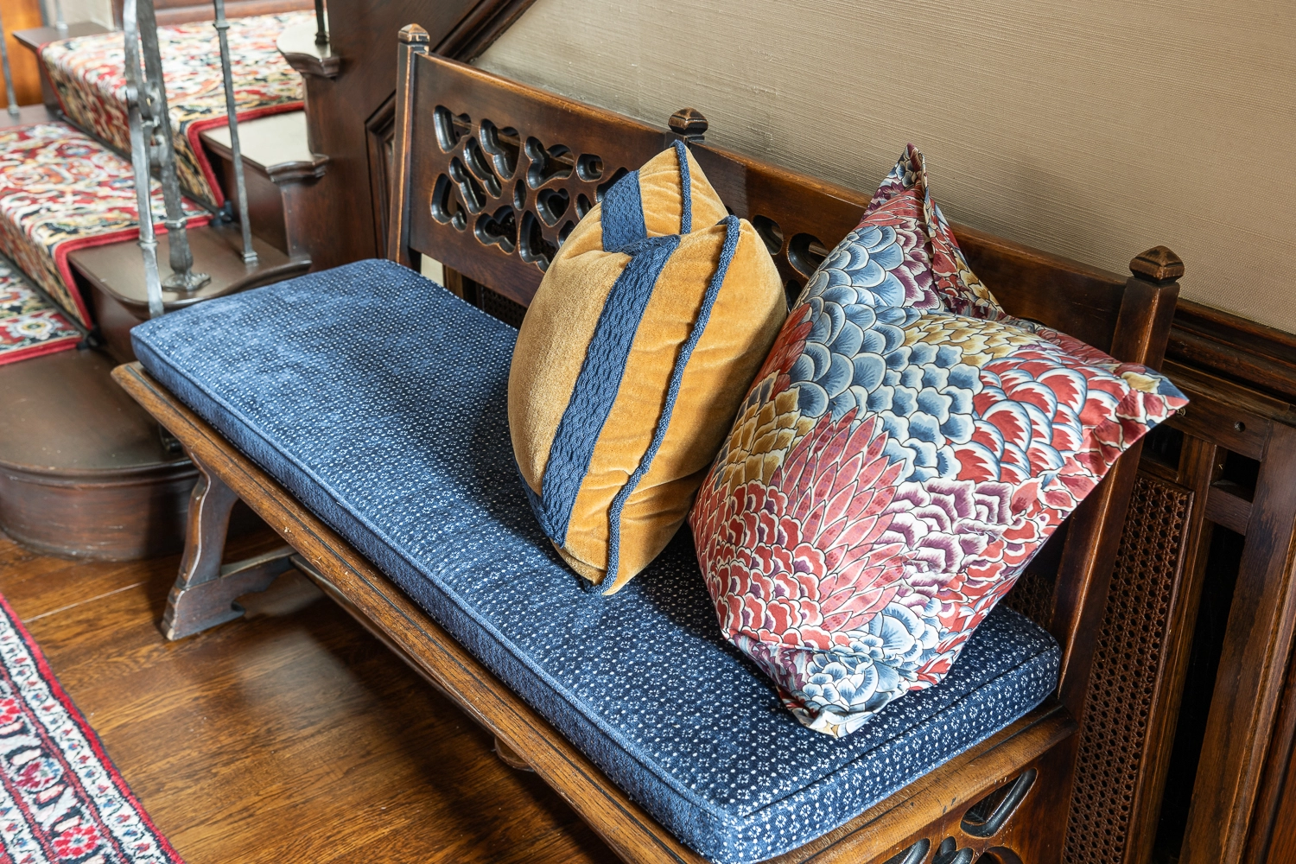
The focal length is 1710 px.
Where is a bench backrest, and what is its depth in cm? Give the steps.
Pixel: (569, 155)
Edges: (401, 103), (1133, 452)
Size in pixels = √((1133 − 401)² + (452 − 103)²) = 811 px
Real size ≈ 100.6 cm
Depth = focal length × real size / size in pixels = 1710 × 100.6 / 811 = 212.1 cm
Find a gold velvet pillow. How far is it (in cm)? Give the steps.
Pixel: (637, 365)
Edges: (578, 571), (691, 155)
Size in pixels = √((691 − 578)² + (571 − 155)²) = 431 px
Real size ≈ 42.4 cm
Depth = focal length × real size / size in pixels = 1710 × 42.4 / 431 = 168.2 cm
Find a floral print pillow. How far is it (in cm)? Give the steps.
Pixel: (902, 462)
Edges: (783, 701), (985, 292)
Size in pixels = √((985 − 783)² + (701 − 292)²) = 456 px
Real size ≈ 39.9 cm
Depth = focal length × real size / size in pixels = 1710 × 39.9 / 456 = 149.6 cm
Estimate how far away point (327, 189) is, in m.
2.776
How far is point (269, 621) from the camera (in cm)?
242.4
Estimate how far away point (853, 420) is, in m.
1.489
